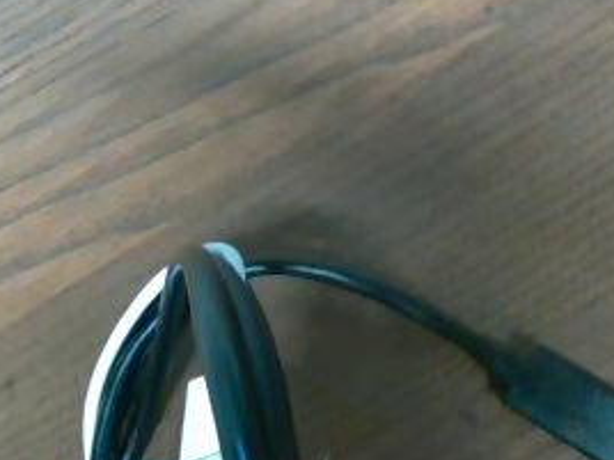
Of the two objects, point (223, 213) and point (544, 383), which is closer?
point (544, 383)

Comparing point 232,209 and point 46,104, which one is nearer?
point 232,209

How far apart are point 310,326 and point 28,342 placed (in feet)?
0.256

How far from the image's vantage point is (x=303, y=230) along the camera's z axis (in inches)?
7.53

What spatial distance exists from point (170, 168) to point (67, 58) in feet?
0.199

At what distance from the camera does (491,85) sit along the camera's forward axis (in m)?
0.196

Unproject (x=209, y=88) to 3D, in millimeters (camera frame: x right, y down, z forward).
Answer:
(-29, -41, 219)

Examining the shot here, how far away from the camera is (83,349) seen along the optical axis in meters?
0.192

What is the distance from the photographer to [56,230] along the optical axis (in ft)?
0.690

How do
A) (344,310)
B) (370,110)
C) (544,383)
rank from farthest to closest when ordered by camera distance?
(370,110)
(344,310)
(544,383)

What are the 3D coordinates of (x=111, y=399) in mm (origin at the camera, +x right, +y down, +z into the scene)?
(-47, 40, 174)

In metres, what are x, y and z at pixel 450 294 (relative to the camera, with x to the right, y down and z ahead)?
(0.033, 0.015, 0.175)

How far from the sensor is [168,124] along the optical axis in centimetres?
21.7

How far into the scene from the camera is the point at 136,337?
0.596ft

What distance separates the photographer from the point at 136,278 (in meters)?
0.197

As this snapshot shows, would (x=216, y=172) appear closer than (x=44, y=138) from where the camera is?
Yes

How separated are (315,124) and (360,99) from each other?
14 millimetres

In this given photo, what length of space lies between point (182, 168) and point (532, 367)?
107 mm

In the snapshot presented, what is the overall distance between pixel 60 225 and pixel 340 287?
8.5 cm

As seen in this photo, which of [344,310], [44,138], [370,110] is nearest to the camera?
[344,310]

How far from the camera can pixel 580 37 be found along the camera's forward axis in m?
0.196

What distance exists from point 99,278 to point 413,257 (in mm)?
84

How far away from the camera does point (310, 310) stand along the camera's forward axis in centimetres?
18.1
